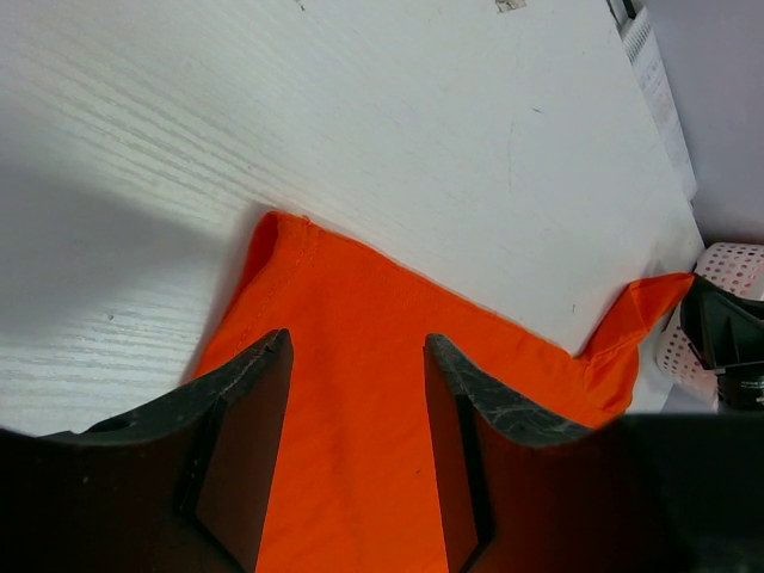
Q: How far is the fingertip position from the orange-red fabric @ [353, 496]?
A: 16.3 centimetres
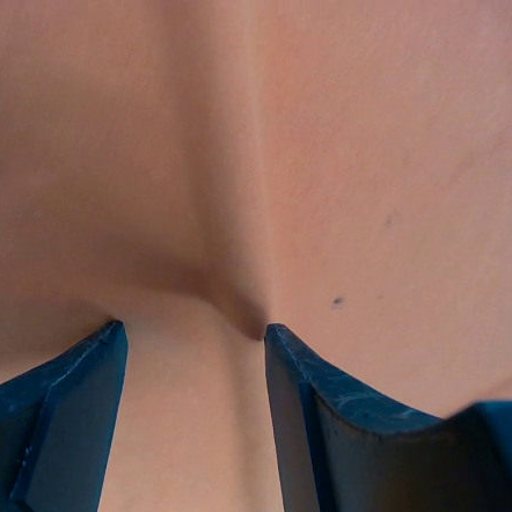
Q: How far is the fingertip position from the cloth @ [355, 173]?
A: 7.8 centimetres
